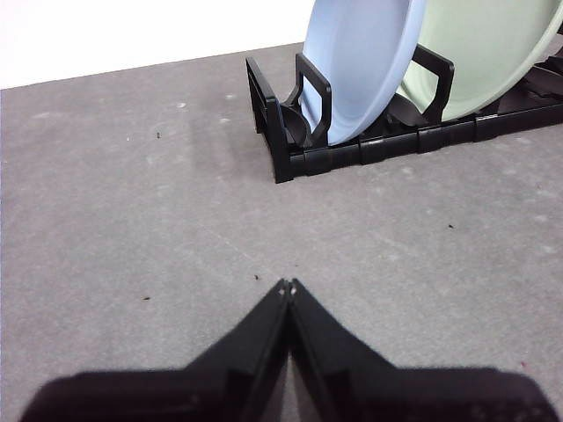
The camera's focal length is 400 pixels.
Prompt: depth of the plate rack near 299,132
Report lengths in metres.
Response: 0.386

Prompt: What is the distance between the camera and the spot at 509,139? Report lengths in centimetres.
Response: 38.2

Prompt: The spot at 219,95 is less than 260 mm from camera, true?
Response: no

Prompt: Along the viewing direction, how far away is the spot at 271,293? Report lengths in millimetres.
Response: 117

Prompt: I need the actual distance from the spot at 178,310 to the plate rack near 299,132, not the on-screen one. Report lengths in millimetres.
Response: 210

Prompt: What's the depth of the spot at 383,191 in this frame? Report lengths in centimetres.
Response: 33.3

